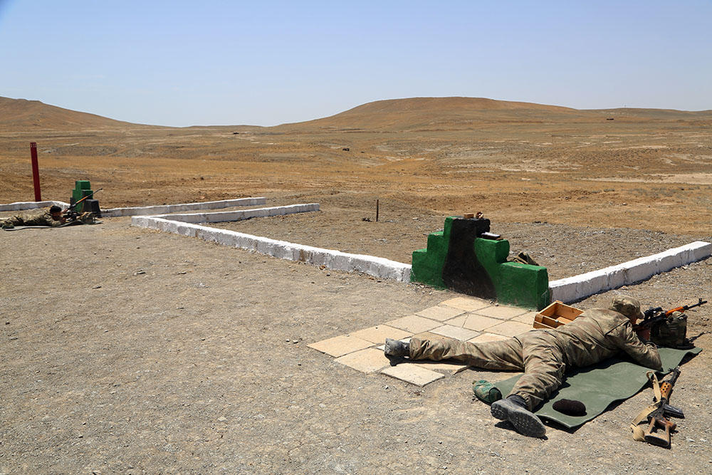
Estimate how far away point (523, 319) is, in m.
6.178
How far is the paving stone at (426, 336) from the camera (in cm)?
568.0
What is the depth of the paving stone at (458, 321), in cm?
613.3
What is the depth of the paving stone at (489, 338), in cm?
560.9
